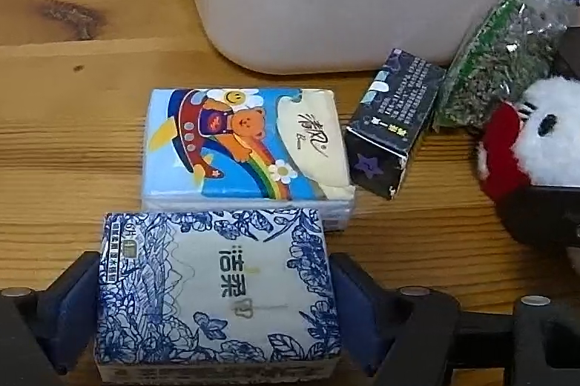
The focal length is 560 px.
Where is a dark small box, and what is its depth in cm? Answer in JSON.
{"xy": [386, 128], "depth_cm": 17.9}
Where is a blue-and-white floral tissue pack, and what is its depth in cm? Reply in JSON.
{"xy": [204, 295], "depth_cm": 13.3}
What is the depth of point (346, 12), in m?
0.194
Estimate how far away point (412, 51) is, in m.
0.212
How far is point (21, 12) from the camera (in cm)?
26.3
